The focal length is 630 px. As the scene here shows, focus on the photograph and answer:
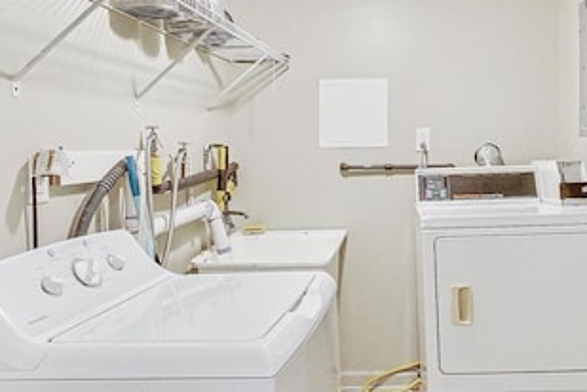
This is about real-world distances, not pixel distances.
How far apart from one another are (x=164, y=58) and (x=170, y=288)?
3.80 feet

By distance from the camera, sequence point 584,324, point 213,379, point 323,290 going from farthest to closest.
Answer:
1. point 584,324
2. point 323,290
3. point 213,379

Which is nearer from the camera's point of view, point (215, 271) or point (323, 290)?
point (323, 290)

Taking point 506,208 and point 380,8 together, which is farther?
point 380,8

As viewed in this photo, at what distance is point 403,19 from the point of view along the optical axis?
11.0 feet

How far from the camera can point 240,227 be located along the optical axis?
347 cm

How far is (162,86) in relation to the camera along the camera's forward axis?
2.57 m

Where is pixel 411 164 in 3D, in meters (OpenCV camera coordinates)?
(0.65, -0.17, 3.36)

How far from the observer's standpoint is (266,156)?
348 cm

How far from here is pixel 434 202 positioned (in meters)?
2.90

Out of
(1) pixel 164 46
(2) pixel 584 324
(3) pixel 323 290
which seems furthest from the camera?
(1) pixel 164 46

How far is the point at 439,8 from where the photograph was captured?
10.9 ft

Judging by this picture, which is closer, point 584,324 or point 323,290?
point 323,290

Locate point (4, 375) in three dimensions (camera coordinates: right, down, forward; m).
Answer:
(-0.51, 0.32, 1.20)

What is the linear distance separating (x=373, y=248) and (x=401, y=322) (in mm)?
442

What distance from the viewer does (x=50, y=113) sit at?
1760mm

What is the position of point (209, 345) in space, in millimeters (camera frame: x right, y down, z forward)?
(-141, 261, 1129)

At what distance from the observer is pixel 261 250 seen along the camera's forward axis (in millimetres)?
2953

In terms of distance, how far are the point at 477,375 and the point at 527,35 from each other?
1.94 metres

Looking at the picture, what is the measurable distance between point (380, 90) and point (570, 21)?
1.03 metres

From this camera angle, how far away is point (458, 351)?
7.25 feet

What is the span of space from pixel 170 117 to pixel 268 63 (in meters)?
0.77

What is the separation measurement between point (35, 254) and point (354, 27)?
2339 mm
